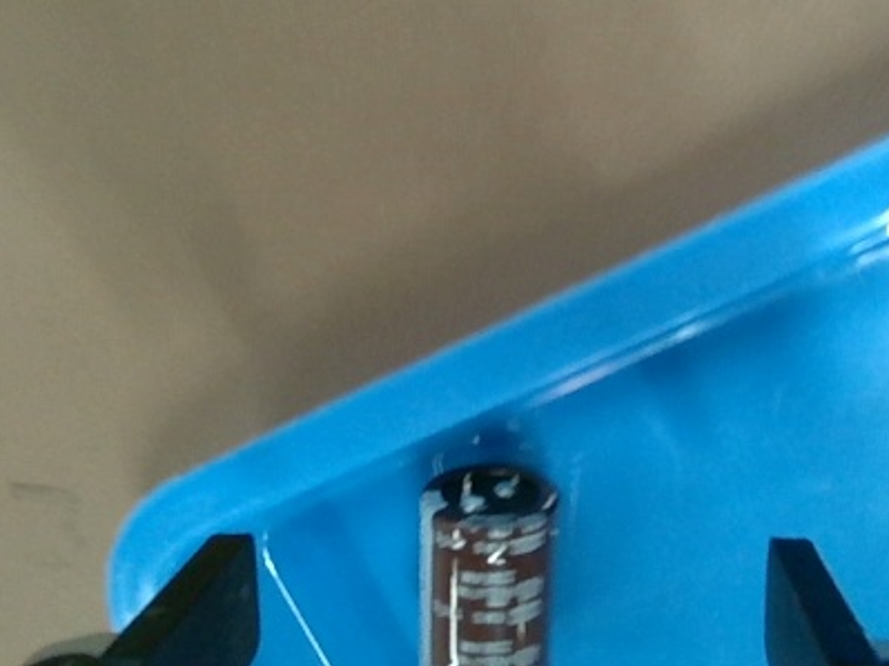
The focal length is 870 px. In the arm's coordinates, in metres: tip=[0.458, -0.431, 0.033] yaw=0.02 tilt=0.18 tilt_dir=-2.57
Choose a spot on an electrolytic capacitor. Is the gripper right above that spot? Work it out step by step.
Electrolytic capacitor: pixel (493, 586)
Spot straight below the gripper: (530, 540)
Error right in the image ≈ -0.008 m
Error up in the image ≈ -0.011 m
Image right, in the arm's axes = (cos(yaw), sin(yaw)) = (cos(0.02), sin(0.02)) = (1.000, 0.020)
Image up, in the arm's axes = (-sin(yaw), cos(yaw)) = (-0.020, 1.000)
Move = error right × image right + error up × image up = -0.008 × (1.000, 0.020) + (-0.011) × (-0.020, 1.000) = (-0.008, -0.011) m
Goal = tip + move = (0.458, -0.431) + (-0.008, -0.011) = (0.450, -0.442) m
Length of the move = √((-0.008)² + (-0.011)²) = 0.014 m
Lined up (within 0.02 m)? 0.014 < 0.02, so yes
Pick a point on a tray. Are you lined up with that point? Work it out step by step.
Tray: pixel (785, 451)
Spot straight below the gripper: (530, 540)
Error right in the image ≈ 0.053 m
Error up in the image ≈ 0.014 m
Image right, in the arm's axes = (cos(yaw), sin(yaw)) = (cos(0.02), sin(0.02)) = (1.000, 0.020)
Image up, in the arm's axes = (-sin(yaw), cos(yaw)) = (-0.020, 1.000)
Move = error right × image right + error up × image up = 0.053 × (1.000, 0.020) + 0.014 × (-0.020, 1.000) = (0.053, 0.015) m
Goal = tip + move = (0.458, -0.431) + (0.053, 0.015) = (0.511, -0.416) m
Length of the move = √(0.053² + 0.015²) = 0.055 m
Lined up (within 0.02 m)? 0.055 ≥ 0.02, so no
